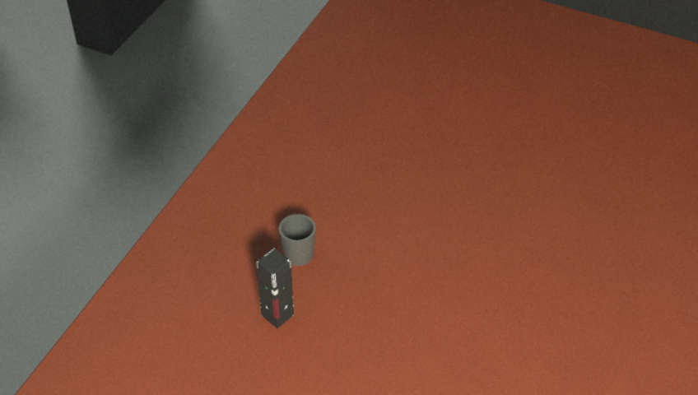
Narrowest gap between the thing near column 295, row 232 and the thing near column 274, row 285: 1.8 in
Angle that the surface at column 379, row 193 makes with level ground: 0°
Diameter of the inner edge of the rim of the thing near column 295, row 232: 1.2 in
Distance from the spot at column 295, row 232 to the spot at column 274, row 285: 4.7 in
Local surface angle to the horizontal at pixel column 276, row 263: 0°
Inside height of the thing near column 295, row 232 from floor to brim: 1.4 in
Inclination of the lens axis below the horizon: 47°
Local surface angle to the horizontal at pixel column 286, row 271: 90°
